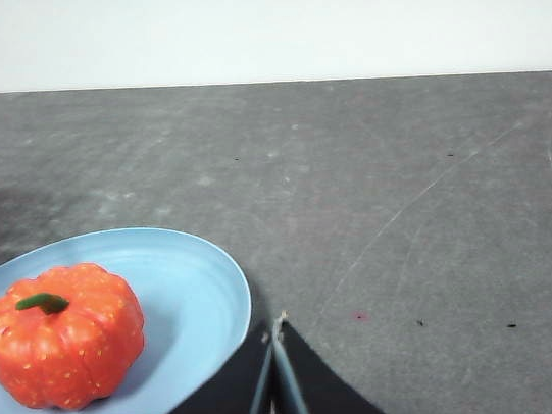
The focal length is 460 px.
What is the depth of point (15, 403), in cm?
25.6
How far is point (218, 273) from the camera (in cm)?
32.0
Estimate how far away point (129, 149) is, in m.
0.550
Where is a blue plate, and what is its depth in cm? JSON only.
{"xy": [191, 290], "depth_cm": 32.3}
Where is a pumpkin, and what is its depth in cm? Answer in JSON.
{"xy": [62, 339], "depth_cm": 22.3}
